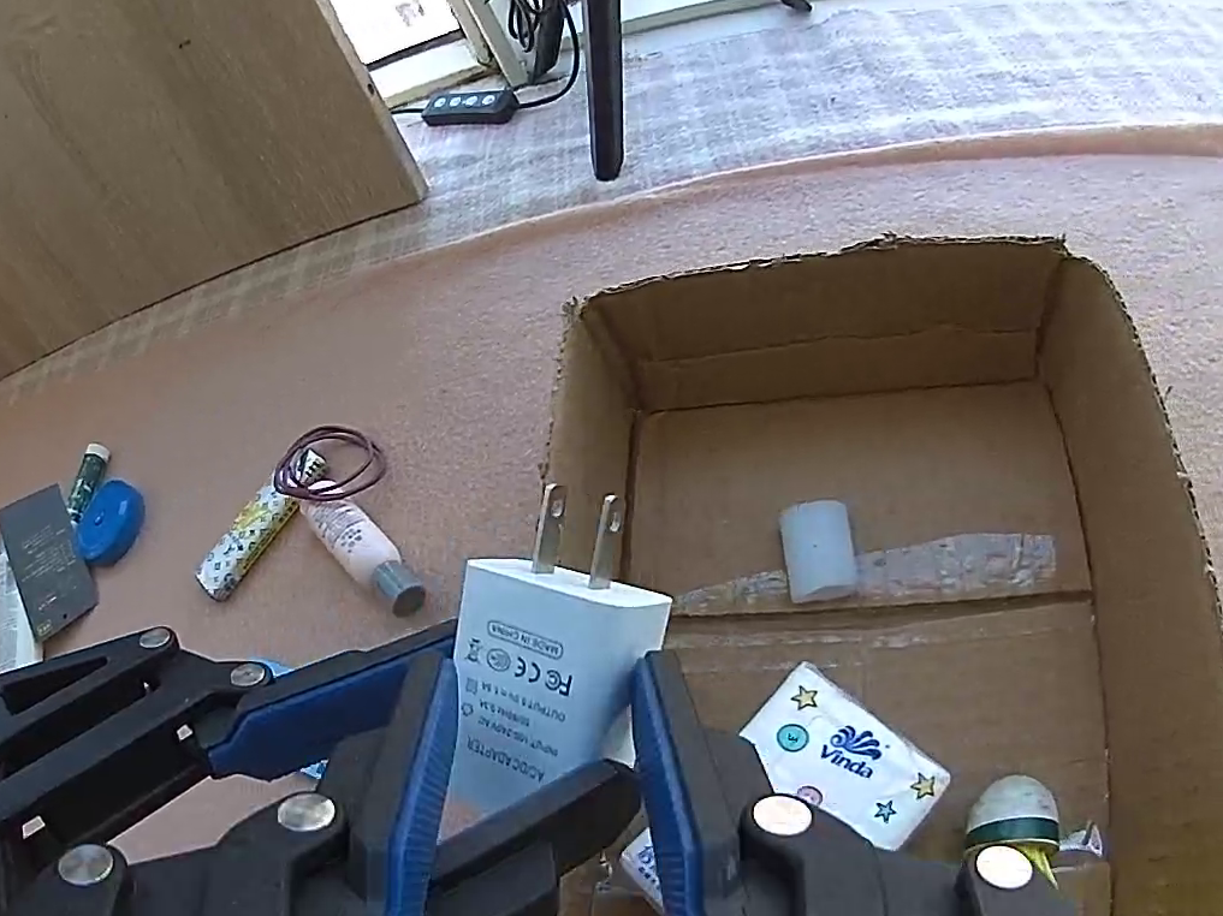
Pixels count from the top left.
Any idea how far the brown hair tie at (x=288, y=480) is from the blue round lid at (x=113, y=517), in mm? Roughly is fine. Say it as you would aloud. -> One hundred twenty-nine millimetres.
